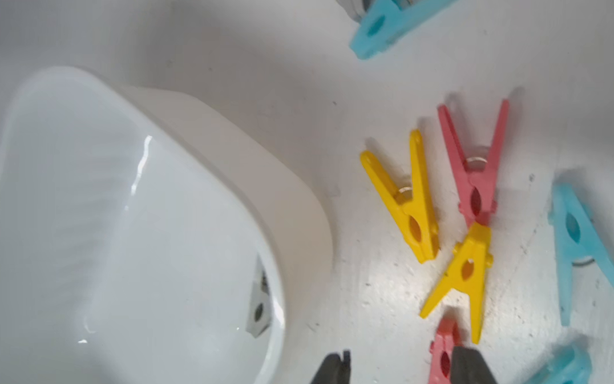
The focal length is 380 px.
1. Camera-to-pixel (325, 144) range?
19.2cm
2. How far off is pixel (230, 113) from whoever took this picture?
21.4cm
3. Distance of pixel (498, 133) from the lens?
14.8cm
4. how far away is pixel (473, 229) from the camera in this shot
15.6cm
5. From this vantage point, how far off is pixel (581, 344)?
15.8cm
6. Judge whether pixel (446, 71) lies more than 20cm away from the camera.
No
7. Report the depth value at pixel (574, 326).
15.7cm
